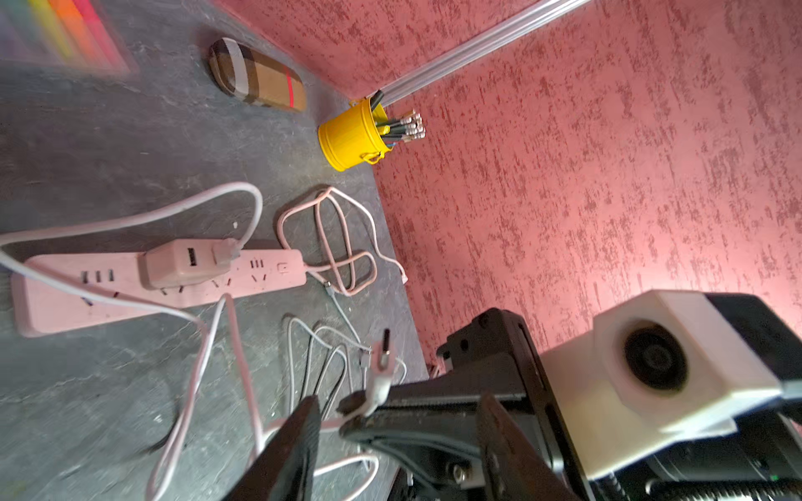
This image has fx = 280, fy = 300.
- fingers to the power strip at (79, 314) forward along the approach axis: 76 mm
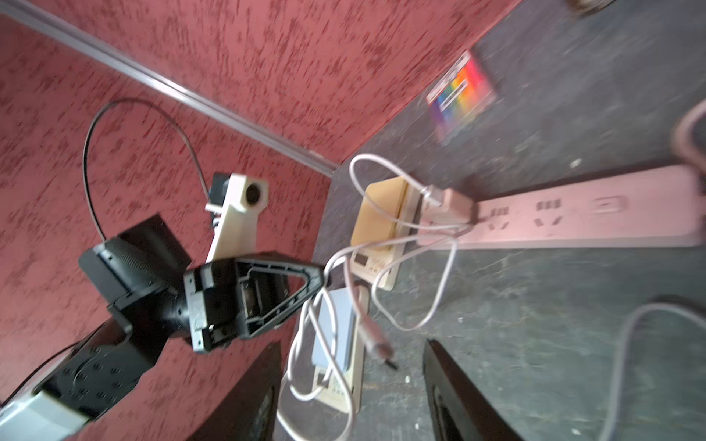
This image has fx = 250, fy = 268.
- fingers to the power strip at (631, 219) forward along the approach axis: 84 mm
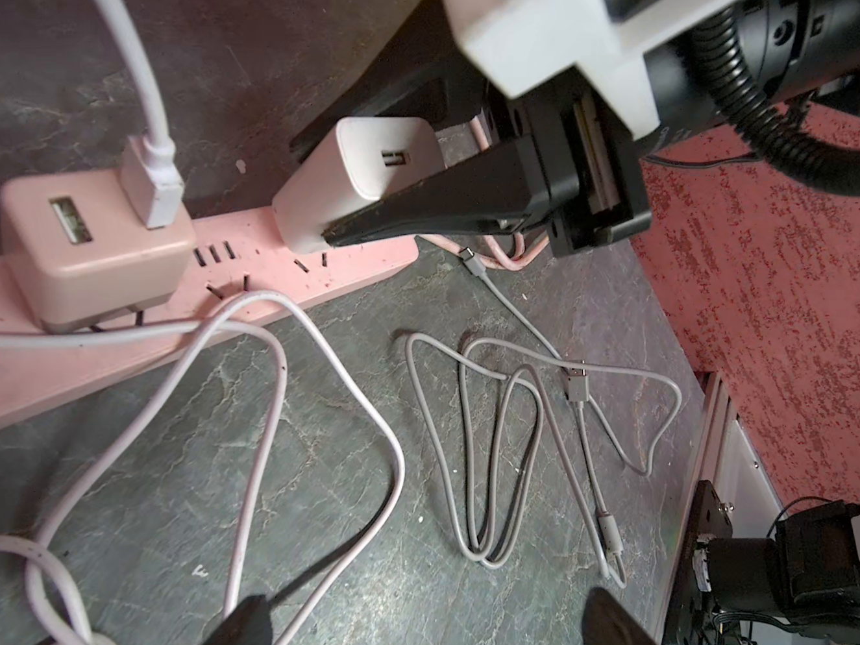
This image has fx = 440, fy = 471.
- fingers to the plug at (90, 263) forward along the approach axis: 49 mm
